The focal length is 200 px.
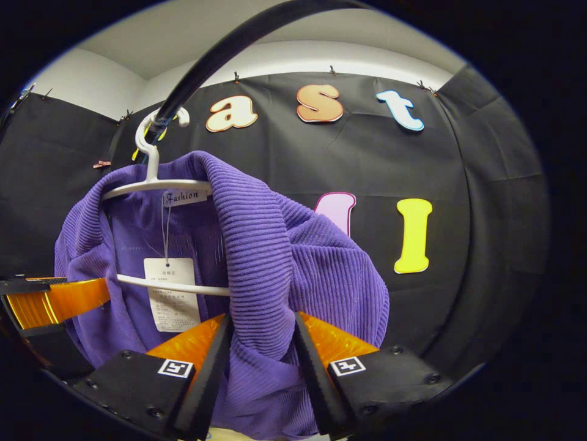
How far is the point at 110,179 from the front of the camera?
10.9 cm

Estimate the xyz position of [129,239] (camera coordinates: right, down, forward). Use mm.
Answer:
(-143, 18, 128)

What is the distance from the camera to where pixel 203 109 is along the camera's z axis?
2.233ft

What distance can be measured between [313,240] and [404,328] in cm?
73.0

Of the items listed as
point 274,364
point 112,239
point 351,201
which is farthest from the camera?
point 351,201

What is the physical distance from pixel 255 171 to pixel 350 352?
2.091 ft

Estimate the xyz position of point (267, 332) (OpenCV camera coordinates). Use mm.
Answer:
(-11, 69, 89)

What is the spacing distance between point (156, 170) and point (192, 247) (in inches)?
3.17

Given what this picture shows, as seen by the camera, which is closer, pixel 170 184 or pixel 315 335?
pixel 315 335

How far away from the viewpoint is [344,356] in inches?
2.70

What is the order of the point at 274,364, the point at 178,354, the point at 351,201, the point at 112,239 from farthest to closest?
the point at 351,201 > the point at 112,239 > the point at 274,364 > the point at 178,354

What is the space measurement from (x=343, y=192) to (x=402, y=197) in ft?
0.70

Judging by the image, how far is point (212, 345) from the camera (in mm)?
74

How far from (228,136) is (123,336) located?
0.75 m

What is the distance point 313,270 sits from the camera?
0.12 m

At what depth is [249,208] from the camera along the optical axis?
0.334 ft

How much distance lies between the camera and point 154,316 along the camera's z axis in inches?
4.87

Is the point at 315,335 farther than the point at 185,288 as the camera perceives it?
No

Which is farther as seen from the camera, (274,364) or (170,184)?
(170,184)

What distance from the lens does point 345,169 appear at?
0.61 m

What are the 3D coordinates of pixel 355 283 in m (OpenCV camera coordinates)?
(0.043, 0.047, 0.122)

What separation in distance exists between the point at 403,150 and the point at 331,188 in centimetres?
34.4

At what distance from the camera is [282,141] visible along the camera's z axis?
638 millimetres
